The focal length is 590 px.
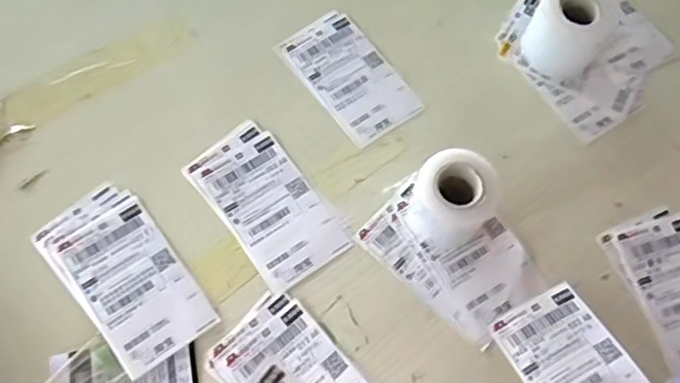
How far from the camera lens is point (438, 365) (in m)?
0.457

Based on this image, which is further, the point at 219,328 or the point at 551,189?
the point at 551,189

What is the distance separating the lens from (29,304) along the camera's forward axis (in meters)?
0.456

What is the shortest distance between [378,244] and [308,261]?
0.195 feet

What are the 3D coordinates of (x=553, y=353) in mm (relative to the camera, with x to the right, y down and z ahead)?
(163, 123, 447)

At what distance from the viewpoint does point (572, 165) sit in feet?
1.705

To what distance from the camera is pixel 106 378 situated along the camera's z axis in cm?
43.5

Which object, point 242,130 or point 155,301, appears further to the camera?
point 242,130

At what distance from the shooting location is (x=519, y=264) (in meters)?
0.484

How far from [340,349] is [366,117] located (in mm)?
204

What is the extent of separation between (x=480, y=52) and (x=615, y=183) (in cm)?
17.0

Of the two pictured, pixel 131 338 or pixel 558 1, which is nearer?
pixel 131 338

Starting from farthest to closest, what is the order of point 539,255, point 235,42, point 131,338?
point 235,42
point 539,255
point 131,338

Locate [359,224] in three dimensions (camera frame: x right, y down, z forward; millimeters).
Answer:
(16, 28, 494)

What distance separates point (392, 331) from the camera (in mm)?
465

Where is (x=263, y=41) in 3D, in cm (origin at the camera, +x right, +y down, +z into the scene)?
(-7.2, -14.1, 54.8)

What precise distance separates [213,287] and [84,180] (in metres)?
0.146

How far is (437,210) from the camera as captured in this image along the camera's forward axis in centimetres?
43.5

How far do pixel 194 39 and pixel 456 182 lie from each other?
0.904 feet

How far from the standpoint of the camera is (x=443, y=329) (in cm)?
46.7

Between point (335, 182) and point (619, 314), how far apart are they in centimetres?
25.6

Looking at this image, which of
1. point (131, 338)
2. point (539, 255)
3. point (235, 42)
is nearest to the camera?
point (131, 338)

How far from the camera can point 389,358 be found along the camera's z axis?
45.7cm
